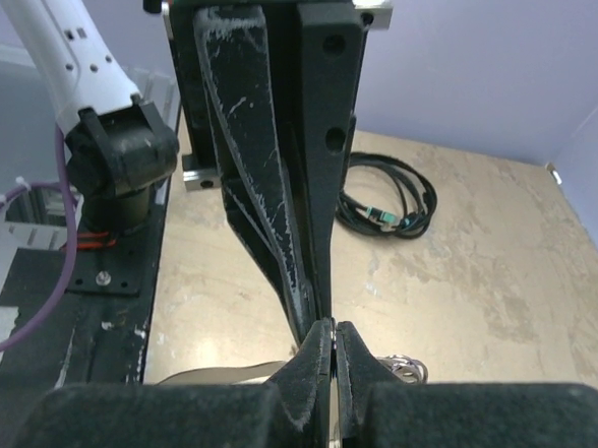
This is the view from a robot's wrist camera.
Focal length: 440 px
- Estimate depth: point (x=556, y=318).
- 59.0 cm
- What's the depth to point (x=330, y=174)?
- 16.4 cm
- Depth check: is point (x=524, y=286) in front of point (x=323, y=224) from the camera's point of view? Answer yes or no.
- no
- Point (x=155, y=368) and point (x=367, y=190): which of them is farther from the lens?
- point (x=367, y=190)
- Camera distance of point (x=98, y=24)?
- 65.6 cm
